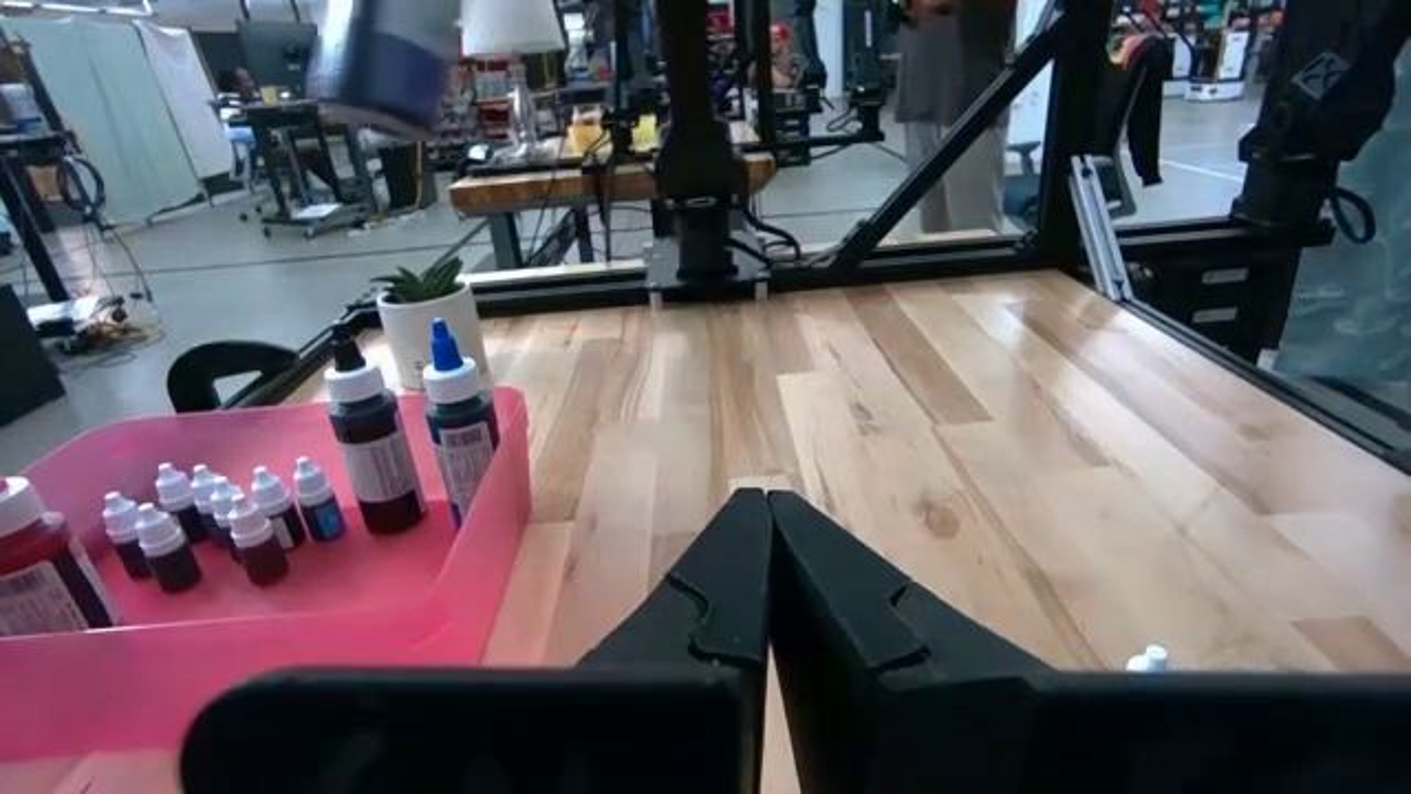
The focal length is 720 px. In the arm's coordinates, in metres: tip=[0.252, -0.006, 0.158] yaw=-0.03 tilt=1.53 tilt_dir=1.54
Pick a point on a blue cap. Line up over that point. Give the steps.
Blue cap: pixel (446, 349)
Spot straight below the gripper: below the picture
Offset right in the picture ≈ -0.154 m
Offset up in the picture ≈ 0.261 m
Picture right, in the arm's axes = (cos(yaw), sin(yaw)) = (cos(-0.03), sin(-0.03)) = (1.000, -0.030)
Picture up, in the arm's axes = (-sin(yaw), cos(yaw)) = (0.030, 1.000)
Move = offset right × picture right + offset up × picture up = -0.154 × (1.000, -0.030) + 0.261 × (0.030, 1.000) = (-0.146, 0.266) m
New position = tip + move = (0.252, -0.006) + (-0.146, 0.266) = (0.106, 0.260) m
Length of the move = √((-0.146)² + 0.266²) = 0.303 m
Lined up before moving (within 0.02 m)? 0.303 ≥ 0.02, so no
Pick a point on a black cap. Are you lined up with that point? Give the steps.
Black cap: pixel (347, 353)
Spot straight below the gripper: below the picture
Offset right in the picture ≈ -0.212 m
Offset up in the picture ≈ 0.270 m
Picture right, in the arm's axes = (cos(yaw), sin(yaw)) = (cos(-0.03), sin(-0.03)) = (1.000, -0.030)
Picture up, in the arm's axes = (-sin(yaw), cos(yaw)) = (0.030, 1.000)
Move = offset right × picture right + offset up × picture up = -0.212 × (1.000, -0.030) + 0.270 × (0.030, 1.000) = (-0.204, 0.276) m
New position = tip + move = (0.252, -0.006) + (-0.204, 0.276) = (0.048, 0.270) m
Length of the move = √((-0.204)² + 0.276²) = 0.343 m
Lined up (within 0.02 m)? 0.343 ≥ 0.02, so no
